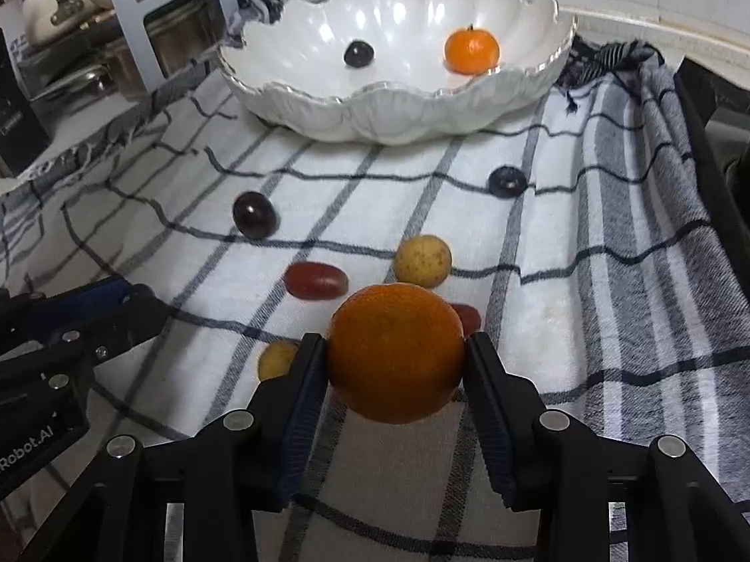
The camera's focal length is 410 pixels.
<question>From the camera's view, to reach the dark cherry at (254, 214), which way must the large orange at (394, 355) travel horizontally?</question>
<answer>left</answer>
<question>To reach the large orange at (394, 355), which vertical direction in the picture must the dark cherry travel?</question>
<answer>down</answer>
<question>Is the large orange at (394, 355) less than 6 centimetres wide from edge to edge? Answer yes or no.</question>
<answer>yes</answer>
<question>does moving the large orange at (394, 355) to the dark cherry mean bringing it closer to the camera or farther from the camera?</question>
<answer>farther</answer>
